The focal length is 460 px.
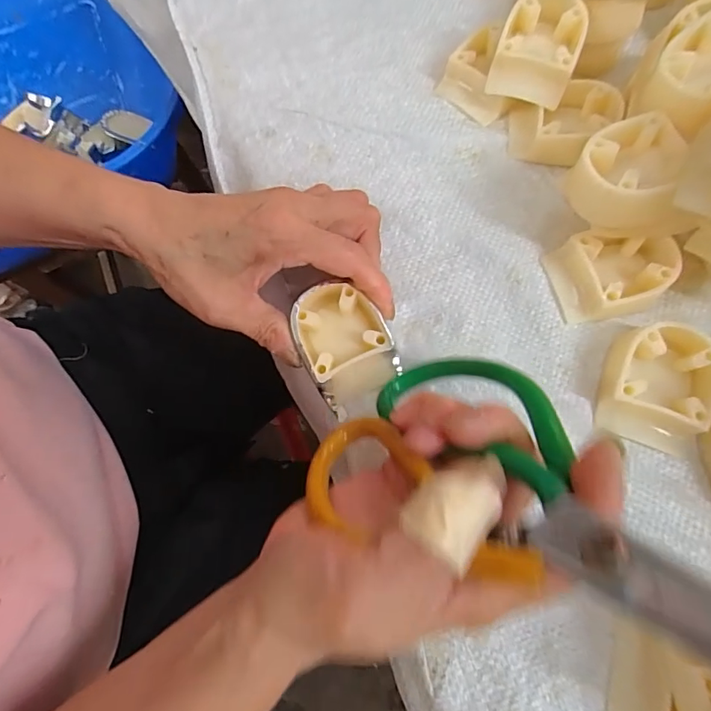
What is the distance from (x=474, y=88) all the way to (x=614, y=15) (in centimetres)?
8.7

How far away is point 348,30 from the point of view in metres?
0.32

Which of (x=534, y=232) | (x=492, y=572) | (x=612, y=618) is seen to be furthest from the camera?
(x=534, y=232)

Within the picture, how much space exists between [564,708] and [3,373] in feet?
1.00

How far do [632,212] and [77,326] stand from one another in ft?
1.30

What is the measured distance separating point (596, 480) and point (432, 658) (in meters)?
0.13

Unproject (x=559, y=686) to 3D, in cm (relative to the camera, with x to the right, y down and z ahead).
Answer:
(9.0, 14.6, 20.1)

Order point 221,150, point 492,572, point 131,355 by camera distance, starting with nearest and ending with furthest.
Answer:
point 492,572 < point 221,150 < point 131,355

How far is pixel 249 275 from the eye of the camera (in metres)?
0.22

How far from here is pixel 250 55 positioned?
12.25 inches

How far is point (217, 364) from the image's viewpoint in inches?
15.34

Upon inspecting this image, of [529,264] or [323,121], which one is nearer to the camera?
[529,264]

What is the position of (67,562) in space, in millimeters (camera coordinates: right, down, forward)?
(-136, 97, 215)

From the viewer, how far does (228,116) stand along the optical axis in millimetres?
302

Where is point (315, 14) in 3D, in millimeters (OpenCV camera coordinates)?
(-28, -241, 322)

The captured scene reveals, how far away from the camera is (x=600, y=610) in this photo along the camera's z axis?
209mm

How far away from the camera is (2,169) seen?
0.22 metres

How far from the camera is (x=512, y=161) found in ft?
0.94

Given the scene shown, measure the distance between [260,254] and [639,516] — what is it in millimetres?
219

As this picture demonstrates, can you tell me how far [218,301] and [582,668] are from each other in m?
0.23

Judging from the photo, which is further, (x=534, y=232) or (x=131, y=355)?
(x=131, y=355)

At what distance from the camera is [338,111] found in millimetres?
294

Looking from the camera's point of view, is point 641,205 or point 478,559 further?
point 641,205
